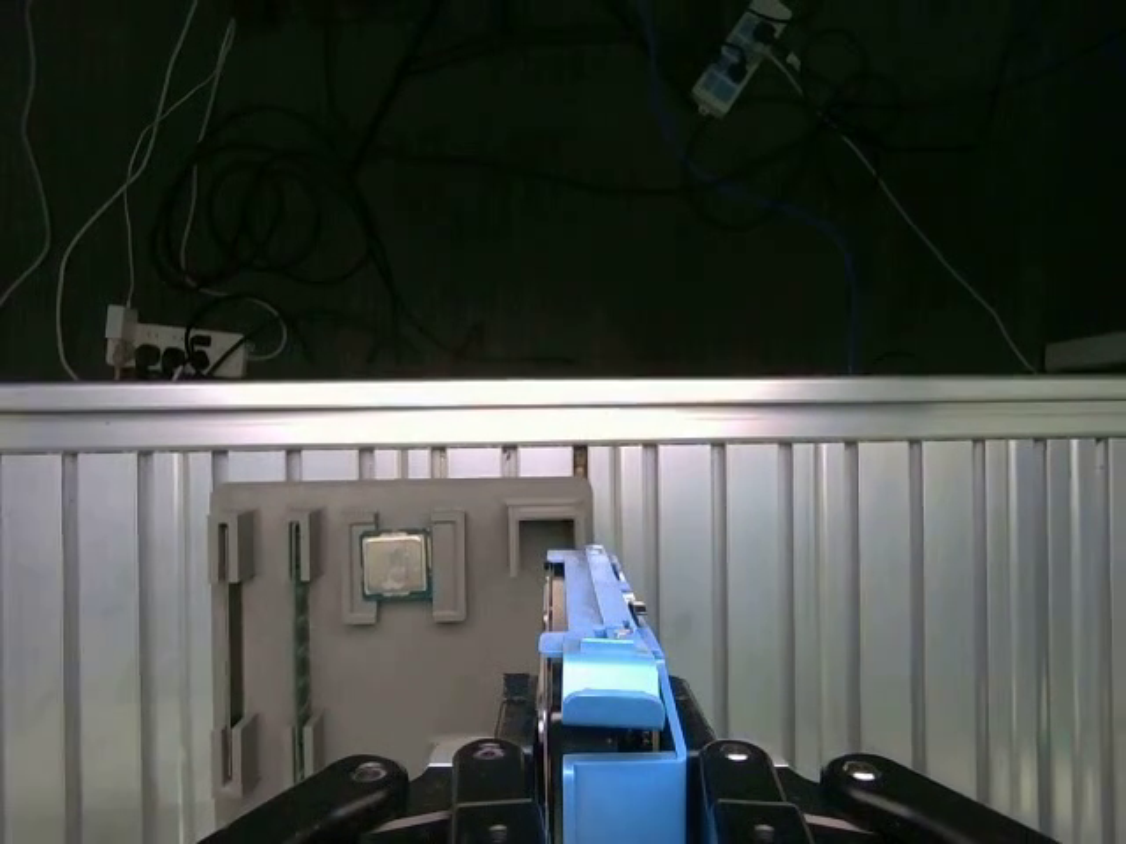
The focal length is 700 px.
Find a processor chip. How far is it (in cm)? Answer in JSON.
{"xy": [396, 558], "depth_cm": 36.9}
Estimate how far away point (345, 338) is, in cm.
119.9
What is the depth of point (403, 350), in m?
1.202
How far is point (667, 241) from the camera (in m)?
1.230
